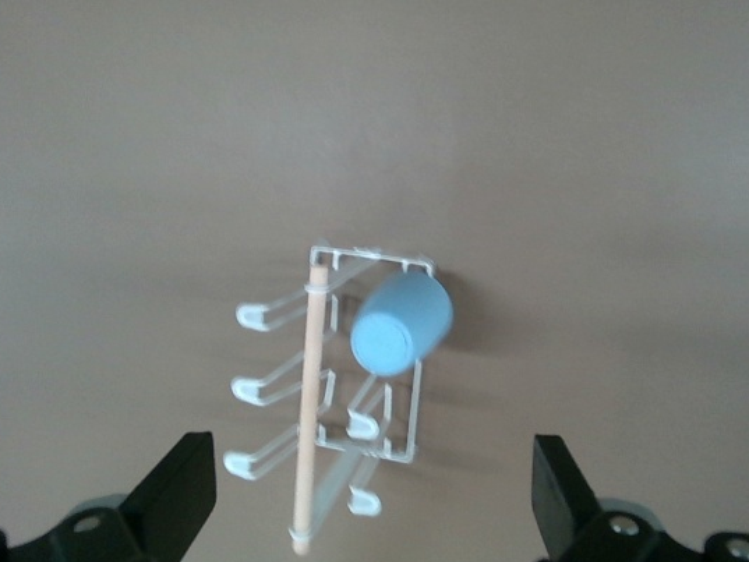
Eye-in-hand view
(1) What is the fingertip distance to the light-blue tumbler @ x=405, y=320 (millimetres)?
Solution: 267 millimeters
